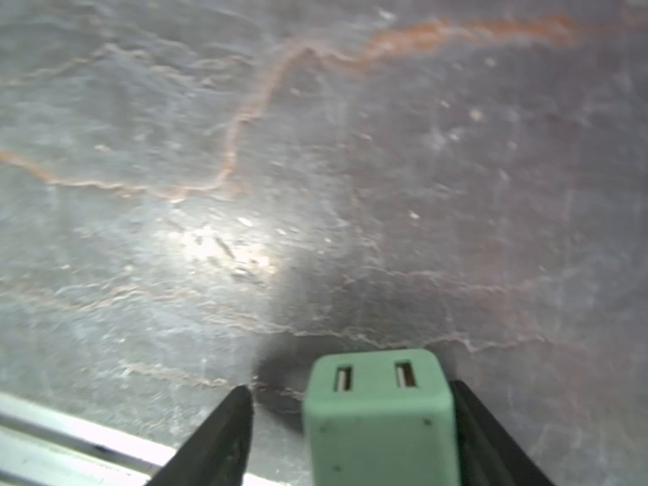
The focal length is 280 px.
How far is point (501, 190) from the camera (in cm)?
8.3
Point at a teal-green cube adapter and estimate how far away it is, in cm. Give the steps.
Pixel: (378, 399)
Opposite edges: (306, 436), (455, 426)
Span in pixels = √((455 - 306)² + (436 - 426)²) = 149 px
Actual span ≈ 3.8 cm
Distance = focal length × actual span / span in pixels = 280 × 3.8 / 149 = 7.1 cm
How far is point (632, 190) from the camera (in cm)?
8.1
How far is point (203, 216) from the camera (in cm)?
9.1
